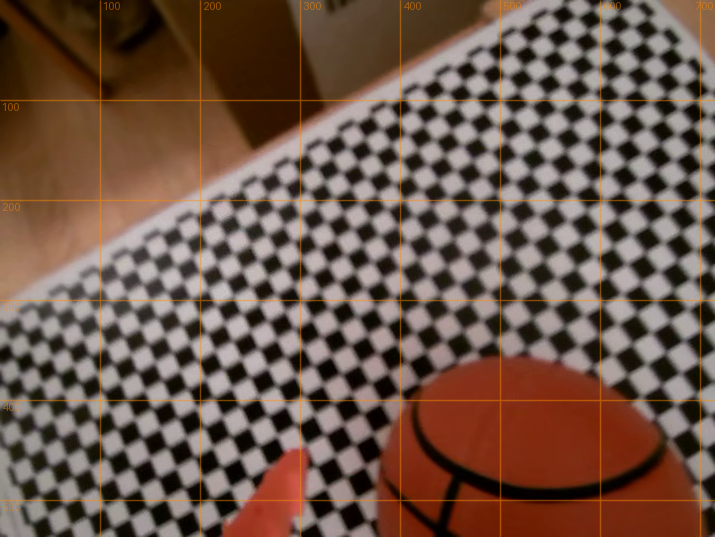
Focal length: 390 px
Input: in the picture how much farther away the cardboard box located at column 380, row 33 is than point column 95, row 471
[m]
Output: 0.166 meters.
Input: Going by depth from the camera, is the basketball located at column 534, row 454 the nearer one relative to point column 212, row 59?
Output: Yes.
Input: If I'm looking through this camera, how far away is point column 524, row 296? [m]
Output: 0.122 meters.
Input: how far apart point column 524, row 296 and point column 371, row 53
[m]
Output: 0.262 meters.
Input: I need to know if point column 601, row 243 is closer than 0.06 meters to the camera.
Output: No.
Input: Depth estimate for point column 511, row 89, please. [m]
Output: 0.132 meters.
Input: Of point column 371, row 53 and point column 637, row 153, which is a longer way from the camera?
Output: Point column 371, row 53.
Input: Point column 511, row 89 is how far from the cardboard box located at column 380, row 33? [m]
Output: 0.201 meters.
